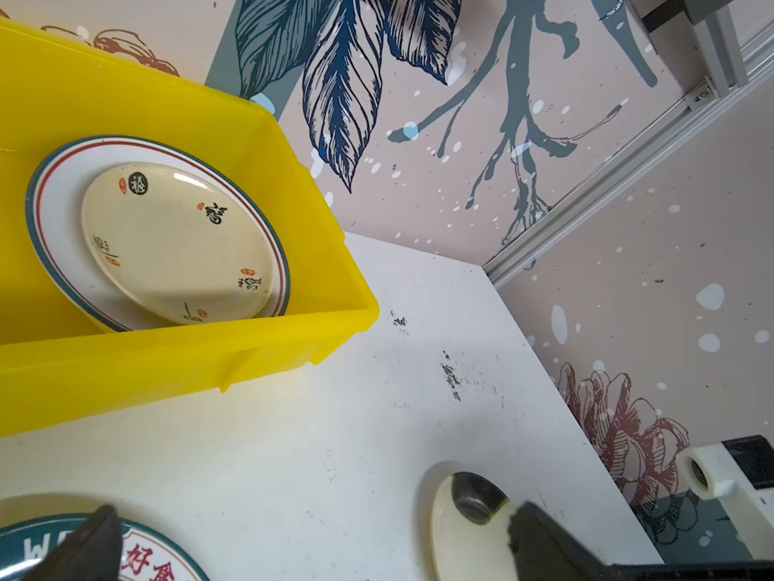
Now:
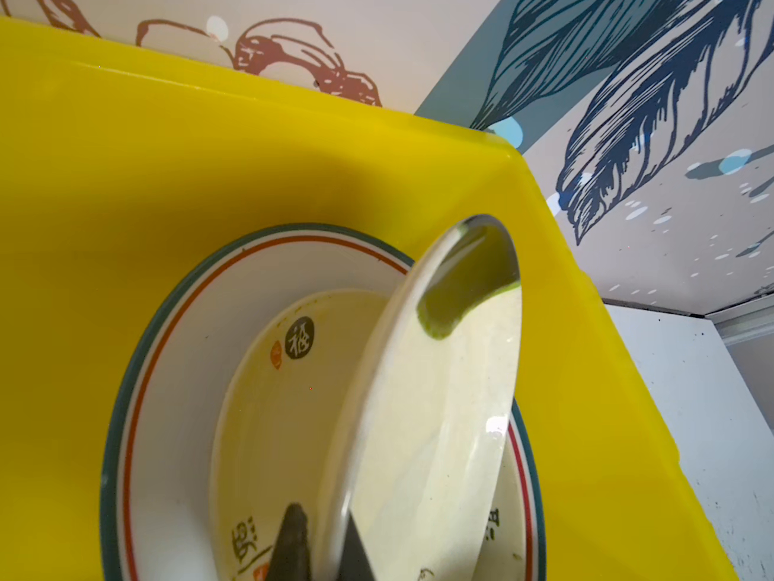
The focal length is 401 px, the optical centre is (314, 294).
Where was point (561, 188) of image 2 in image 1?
[315, 144]
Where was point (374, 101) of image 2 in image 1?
[175, 75]
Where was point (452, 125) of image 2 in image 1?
[226, 93]
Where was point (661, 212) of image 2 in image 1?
[391, 168]
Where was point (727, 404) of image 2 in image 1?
[485, 310]
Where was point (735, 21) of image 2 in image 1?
[351, 44]
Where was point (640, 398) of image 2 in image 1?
[325, 214]
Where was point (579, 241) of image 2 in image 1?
[349, 189]
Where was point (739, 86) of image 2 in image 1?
[378, 80]
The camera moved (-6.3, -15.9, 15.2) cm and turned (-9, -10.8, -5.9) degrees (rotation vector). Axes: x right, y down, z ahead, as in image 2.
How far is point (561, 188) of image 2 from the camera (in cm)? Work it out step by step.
Same point in image 1: (315, 144)
Lens distortion: small, but non-square pixels can throw off triangulation
Estimated depth ~ 27.3 cm
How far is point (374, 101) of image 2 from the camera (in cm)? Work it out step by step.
Same point in image 1: (175, 75)
Lens distortion: small, but non-square pixels can throw off triangulation
Estimated depth ~ 18.7 cm
